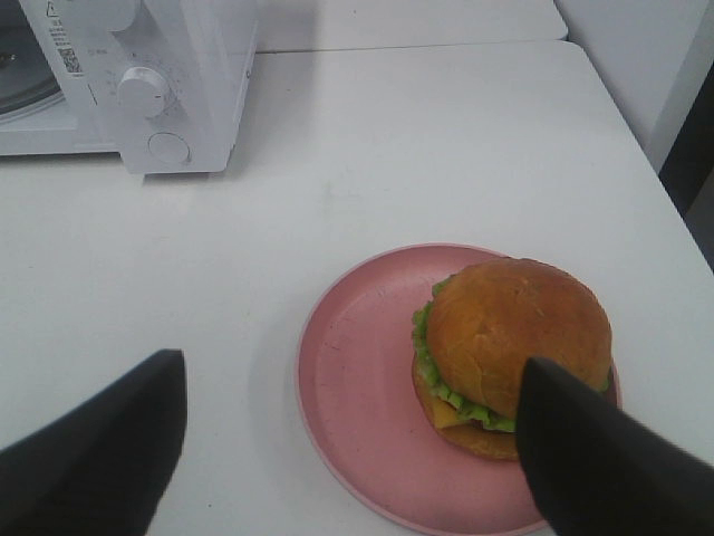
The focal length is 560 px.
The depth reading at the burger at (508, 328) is 0.293 m.
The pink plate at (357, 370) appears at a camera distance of 0.380 m.
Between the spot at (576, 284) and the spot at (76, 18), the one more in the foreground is the spot at (576, 284).
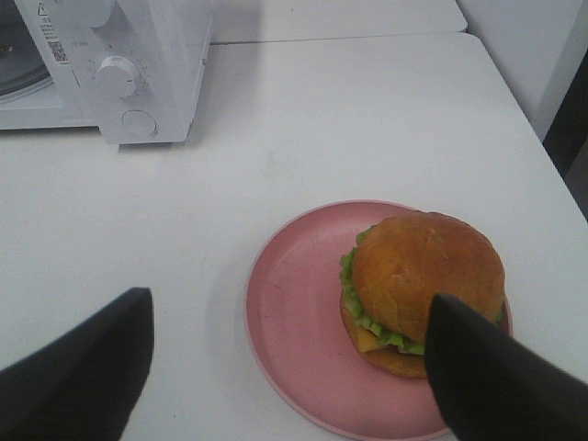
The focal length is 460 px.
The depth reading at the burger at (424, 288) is 0.288 m.
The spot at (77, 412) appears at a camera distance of 0.075 m.
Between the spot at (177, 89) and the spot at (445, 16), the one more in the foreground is the spot at (177, 89).
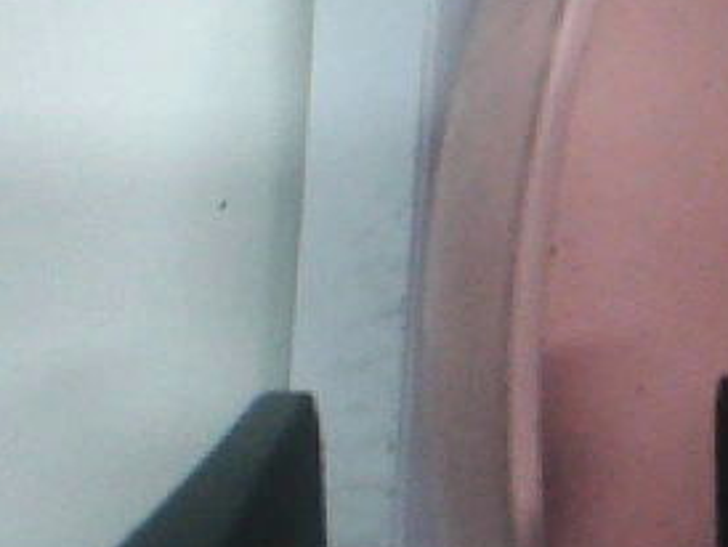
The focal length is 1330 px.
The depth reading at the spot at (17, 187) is 0.182 m.
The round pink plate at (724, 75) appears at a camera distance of 0.178 m.
